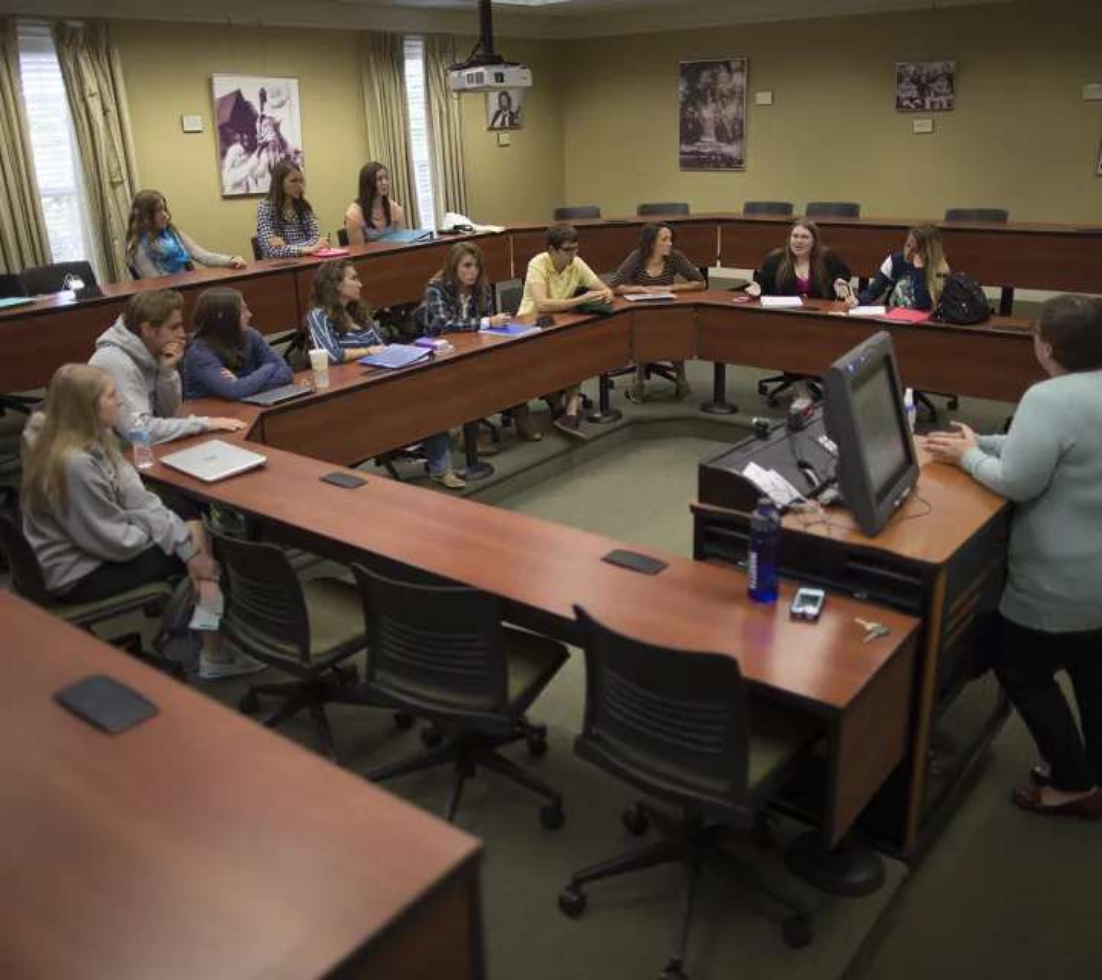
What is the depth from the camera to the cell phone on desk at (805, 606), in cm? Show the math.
Opposite edges: (812, 587), (802, 621)
Physical size parallel to the image plane ~ 8.6 cm
Apparent size = sqrt((812 - 802)**2 + (621 - 587)**2) = 35 px
Focal length ~ 1010 px
Depth = focal length * physical size / apparent size = 1010 * 8.6 / 35 = 248.2 cm
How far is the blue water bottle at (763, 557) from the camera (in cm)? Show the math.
Opposite edges: (765, 497), (762, 603)
Physical size parallel to the image plane ~ 26.1 cm
Apparent size = sqrt((765 - 762)**2 + (603 - 497)**2) = 106 px
Depth = focal length * physical size / apparent size = 1010 * 26.1 / 106 = 248.7 cm
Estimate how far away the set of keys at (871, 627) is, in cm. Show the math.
Opposite edges: (854, 618), (888, 633)
Physical size parallel to the image plane ~ 8.6 cm
Apparent size = sqrt((888 - 854)**2 + (633 - 618)**2) = 37 px
Depth = focal length * physical size / apparent size = 1010 * 8.6 / 37 = 234.8 cm
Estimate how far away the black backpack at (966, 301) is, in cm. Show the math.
Opposite edges: (932, 312), (993, 312)
Physical size parallel to the image plane ~ 32.8 cm
Apparent size = 993 - 932 = 61 px
Depth = focal length * physical size / apparent size = 1010 * 32.8 / 61 = 543.1 cm
